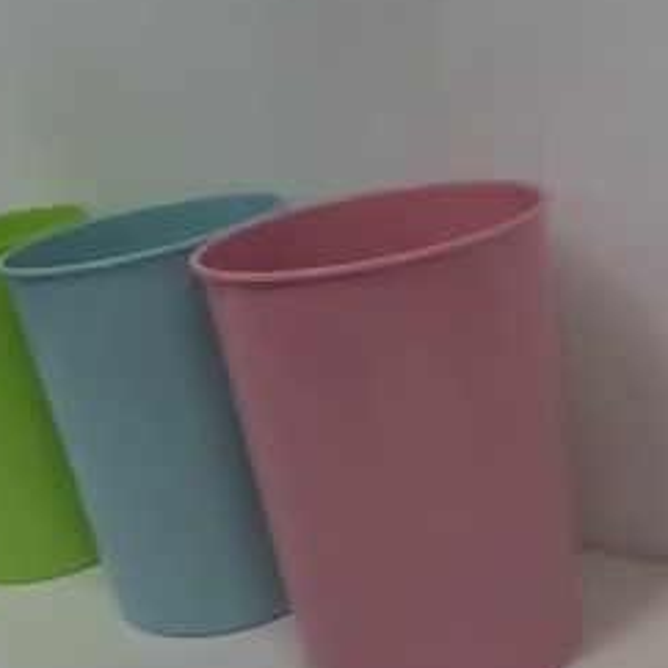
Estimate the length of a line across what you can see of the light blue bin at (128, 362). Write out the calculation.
True span ~ 25.8 cm
Opposite edges: (140, 209), (143, 628)
Span in pixels = sqrt((143 - 140)**2 + (628 - 209)**2) = 419 px
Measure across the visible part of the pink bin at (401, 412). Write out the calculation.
True span ~ 14.1 cm
Opposite edges: (256, 468), (561, 437)
Span in pixels = sqrt((561 - 256)**2 + (468 - 437)**2) = 307 px
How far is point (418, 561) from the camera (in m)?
0.48
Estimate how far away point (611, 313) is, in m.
0.56
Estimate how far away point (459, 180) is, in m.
0.58
